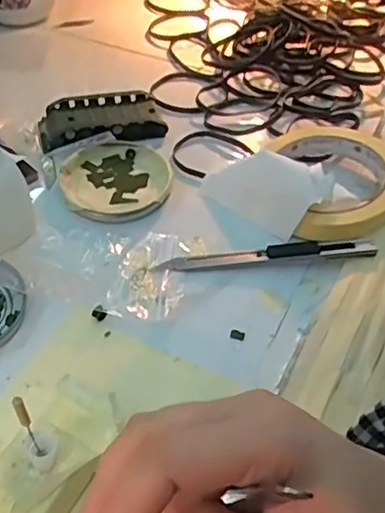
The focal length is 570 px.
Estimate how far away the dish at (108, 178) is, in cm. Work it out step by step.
Edges: (58, 182), (172, 182)
Physical size ≈ 8.4 cm
Size in pixels = 172 - 58 = 114 px
Depth = focal length * physical size / size in pixels = 570 * 8.4 / 114 = 42.0 cm
